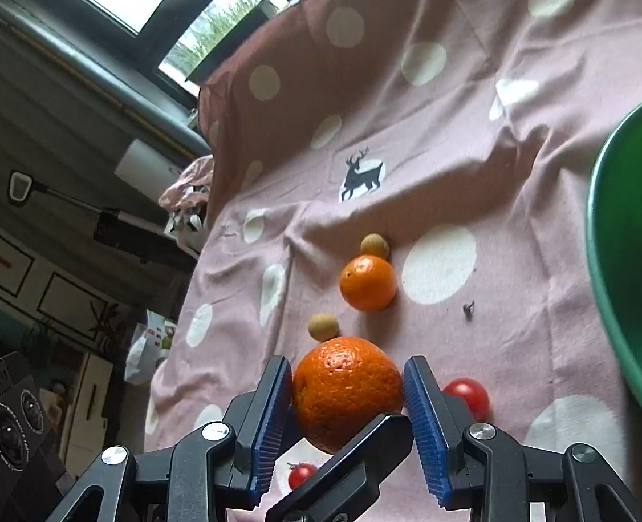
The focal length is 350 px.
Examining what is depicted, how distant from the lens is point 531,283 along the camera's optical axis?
0.630 ft

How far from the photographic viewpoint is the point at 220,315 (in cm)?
47.1

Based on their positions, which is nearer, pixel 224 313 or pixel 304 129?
pixel 224 313

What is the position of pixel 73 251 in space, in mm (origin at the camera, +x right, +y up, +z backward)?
(-1541, 72, -1794)

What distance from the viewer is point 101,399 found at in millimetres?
1682

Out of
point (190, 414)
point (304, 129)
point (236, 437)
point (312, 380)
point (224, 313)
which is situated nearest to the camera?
point (236, 437)

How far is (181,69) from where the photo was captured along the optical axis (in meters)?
1.225

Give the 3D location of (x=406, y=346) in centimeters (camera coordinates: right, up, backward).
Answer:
(6.2, -6.3, -24.9)

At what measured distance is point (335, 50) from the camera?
0.492m

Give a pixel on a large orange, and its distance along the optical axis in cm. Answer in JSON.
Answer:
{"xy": [346, 392], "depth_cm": 10.5}

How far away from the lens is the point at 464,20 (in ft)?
1.149

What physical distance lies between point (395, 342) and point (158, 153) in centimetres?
119.1

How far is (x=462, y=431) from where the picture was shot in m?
0.074

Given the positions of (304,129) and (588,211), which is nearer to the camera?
(588,211)

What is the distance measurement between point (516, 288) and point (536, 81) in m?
0.210

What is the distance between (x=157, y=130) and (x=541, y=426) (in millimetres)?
1336

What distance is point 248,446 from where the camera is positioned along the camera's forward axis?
0.073 m

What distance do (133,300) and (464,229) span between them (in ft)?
7.689
